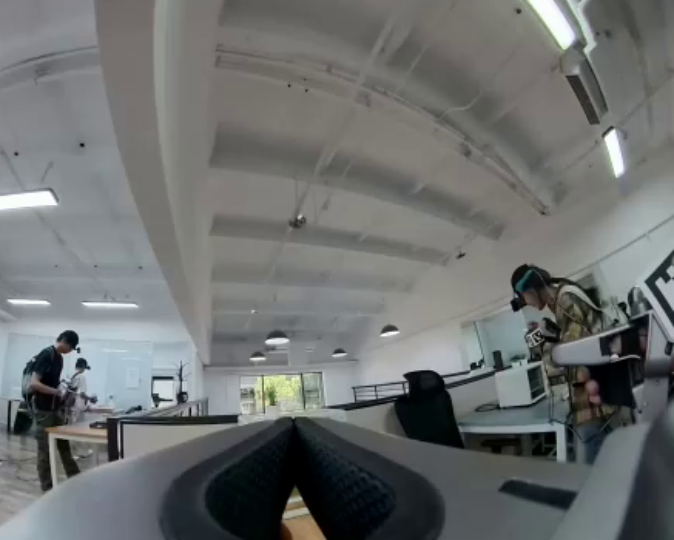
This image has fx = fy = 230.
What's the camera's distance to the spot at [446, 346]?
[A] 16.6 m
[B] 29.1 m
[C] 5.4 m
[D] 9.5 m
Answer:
[C] 5.4 m
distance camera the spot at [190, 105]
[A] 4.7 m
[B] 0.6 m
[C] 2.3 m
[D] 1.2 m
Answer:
[D] 1.2 m
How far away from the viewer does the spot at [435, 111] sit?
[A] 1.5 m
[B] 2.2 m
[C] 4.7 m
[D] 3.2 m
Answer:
[B] 2.2 m
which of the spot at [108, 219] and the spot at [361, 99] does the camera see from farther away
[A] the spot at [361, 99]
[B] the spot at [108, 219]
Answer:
[B] the spot at [108, 219]
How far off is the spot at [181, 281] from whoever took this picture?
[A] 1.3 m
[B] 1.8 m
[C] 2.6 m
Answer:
[B] 1.8 m
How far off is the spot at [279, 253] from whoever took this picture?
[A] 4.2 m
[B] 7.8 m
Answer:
[A] 4.2 m
